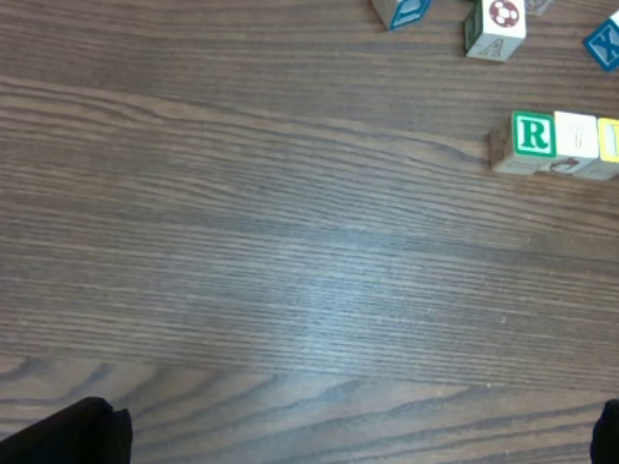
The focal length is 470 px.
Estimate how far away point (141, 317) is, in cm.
26.4
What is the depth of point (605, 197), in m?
0.331
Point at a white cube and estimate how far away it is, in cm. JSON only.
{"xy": [495, 22], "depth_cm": 30.6}
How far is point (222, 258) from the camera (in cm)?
27.8
